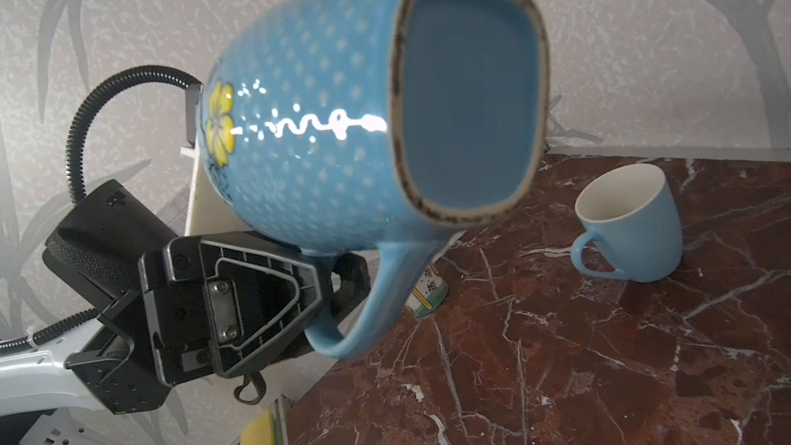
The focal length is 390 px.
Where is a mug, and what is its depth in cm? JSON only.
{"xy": [372, 104], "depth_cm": 7.6}
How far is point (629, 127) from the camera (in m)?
0.610
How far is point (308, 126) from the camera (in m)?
0.090
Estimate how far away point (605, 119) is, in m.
0.637
